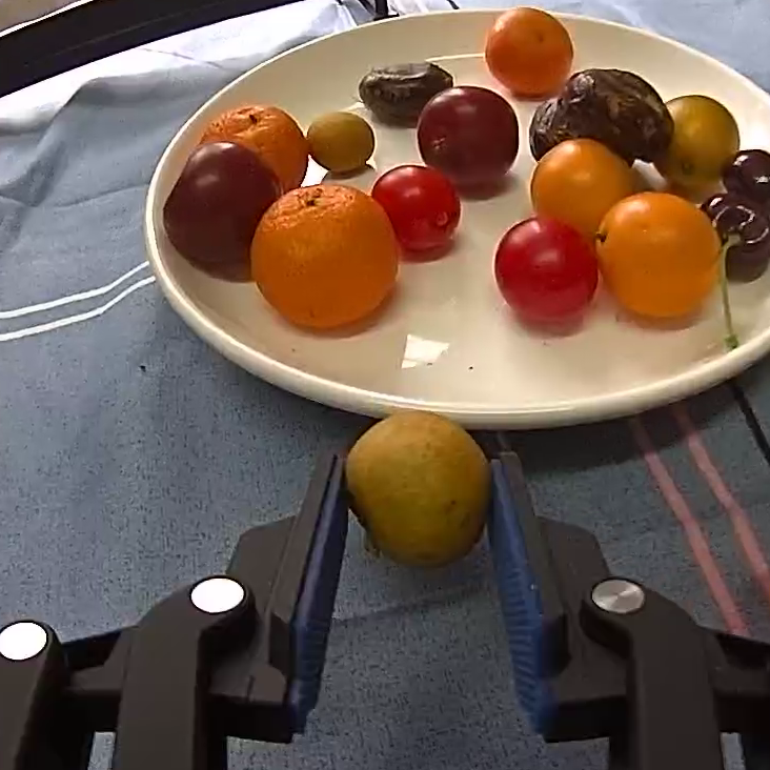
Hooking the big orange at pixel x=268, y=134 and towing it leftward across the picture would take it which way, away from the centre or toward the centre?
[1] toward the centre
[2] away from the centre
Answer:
2
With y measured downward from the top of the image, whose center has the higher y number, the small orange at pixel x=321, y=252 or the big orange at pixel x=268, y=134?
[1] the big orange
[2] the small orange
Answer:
2
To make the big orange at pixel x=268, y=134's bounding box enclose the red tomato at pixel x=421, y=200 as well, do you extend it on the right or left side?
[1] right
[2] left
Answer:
1
